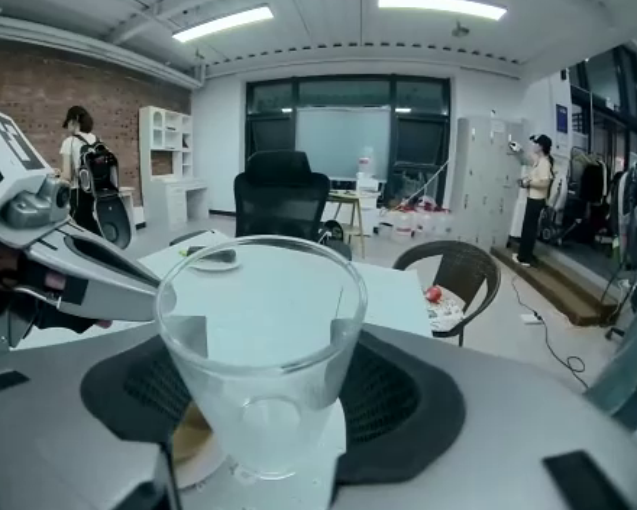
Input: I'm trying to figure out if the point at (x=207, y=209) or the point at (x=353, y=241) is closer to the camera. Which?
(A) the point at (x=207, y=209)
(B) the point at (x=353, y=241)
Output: (B) the point at (x=353, y=241)
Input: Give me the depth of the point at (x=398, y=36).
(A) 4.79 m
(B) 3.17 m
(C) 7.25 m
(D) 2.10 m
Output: (D) 2.10 m
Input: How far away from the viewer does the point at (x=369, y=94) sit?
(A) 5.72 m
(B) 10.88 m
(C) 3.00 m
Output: (C) 3.00 m
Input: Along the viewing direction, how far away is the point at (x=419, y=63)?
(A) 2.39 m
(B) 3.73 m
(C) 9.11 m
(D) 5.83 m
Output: (A) 2.39 m
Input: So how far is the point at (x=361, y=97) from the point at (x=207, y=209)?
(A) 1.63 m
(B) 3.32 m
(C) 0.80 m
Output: (B) 3.32 m
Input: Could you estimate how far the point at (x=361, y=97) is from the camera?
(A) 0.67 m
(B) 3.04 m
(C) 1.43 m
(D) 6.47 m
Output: (B) 3.04 m
